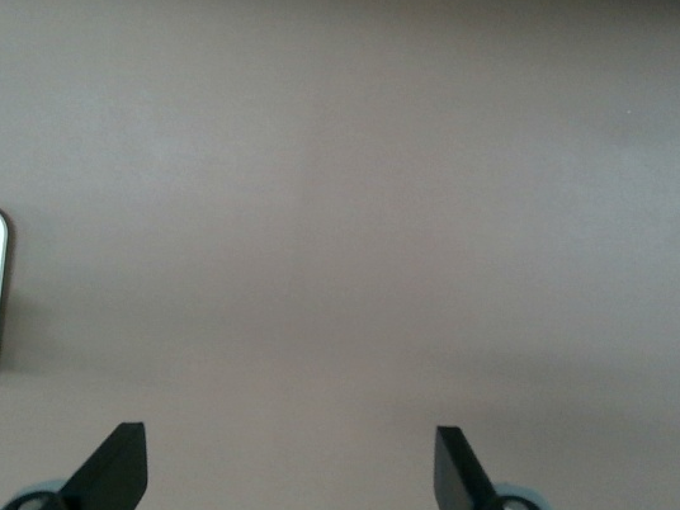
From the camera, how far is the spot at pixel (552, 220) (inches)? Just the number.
22.1

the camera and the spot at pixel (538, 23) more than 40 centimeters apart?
yes

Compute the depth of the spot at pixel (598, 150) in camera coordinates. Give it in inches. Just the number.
21.9

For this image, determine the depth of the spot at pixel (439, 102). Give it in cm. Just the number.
55.5

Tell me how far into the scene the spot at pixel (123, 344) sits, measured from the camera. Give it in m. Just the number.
0.575

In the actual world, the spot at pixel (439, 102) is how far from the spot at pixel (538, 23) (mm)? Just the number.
138

